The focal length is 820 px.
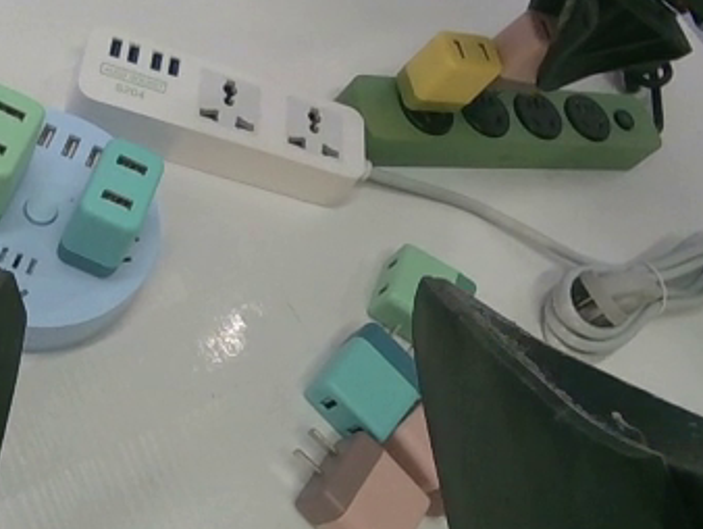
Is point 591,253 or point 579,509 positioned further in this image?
point 591,253

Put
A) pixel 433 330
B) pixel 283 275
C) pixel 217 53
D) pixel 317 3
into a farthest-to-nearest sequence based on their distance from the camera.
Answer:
1. pixel 317 3
2. pixel 217 53
3. pixel 283 275
4. pixel 433 330

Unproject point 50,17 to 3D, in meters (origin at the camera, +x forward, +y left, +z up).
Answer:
(0.412, 0.161, 0.132)

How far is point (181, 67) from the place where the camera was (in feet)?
1.329

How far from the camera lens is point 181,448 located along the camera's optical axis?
35.5cm

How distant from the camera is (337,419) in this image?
0.390 metres

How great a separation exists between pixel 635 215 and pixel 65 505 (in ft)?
1.395

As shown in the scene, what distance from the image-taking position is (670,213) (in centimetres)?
60.7

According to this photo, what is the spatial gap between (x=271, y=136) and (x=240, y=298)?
0.277 feet

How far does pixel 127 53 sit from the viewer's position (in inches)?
15.52

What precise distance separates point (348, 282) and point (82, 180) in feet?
0.504

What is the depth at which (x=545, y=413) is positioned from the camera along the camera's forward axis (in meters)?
0.088

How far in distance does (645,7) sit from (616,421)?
0.346 m

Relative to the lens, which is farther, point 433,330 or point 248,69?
point 248,69

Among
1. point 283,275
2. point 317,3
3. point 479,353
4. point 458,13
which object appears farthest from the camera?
point 458,13

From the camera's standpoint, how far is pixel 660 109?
0.645 metres

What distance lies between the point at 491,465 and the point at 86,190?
0.234 m

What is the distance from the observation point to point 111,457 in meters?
0.338

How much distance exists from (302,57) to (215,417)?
0.768 feet

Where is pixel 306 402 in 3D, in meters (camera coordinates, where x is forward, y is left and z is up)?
(0.395, 0.022, -0.065)

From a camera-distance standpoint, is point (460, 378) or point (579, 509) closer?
point (579, 509)

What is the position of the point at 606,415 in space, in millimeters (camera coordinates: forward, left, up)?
(88, -25, -15)

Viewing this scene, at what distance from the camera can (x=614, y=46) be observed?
43.0 cm
